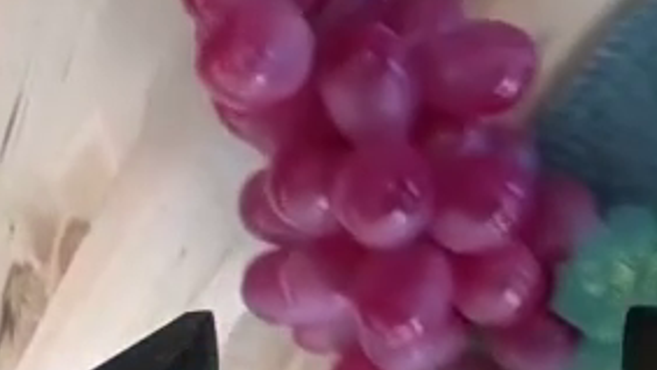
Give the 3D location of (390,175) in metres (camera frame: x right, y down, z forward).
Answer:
(0.010, -0.001, 0.123)

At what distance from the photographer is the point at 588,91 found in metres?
0.164

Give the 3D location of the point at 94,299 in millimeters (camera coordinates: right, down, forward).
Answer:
(-60, 30, 197)

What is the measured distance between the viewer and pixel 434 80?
13.1 centimetres

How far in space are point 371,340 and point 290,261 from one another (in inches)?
0.86

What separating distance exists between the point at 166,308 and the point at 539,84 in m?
0.108

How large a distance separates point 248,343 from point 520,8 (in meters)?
0.107

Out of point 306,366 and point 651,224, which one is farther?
point 306,366

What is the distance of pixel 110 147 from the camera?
0.181 meters

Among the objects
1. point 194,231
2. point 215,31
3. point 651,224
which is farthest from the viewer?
point 194,231

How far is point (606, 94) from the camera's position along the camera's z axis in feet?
0.537

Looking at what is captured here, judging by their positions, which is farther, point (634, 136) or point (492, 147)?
point (634, 136)

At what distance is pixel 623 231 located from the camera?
0.148 m

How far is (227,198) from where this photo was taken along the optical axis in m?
0.183

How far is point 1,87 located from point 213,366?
108mm

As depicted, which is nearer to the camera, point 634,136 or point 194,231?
point 634,136

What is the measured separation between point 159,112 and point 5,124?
38 millimetres

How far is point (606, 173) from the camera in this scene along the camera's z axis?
0.557 feet

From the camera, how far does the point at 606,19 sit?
15.9 centimetres

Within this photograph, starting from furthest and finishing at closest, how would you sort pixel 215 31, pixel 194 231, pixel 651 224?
pixel 194 231, pixel 651 224, pixel 215 31

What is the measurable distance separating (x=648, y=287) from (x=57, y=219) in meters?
0.139

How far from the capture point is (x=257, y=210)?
0.500ft

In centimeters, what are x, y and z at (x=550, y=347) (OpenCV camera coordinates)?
(4.3, 3.2, 14.4)
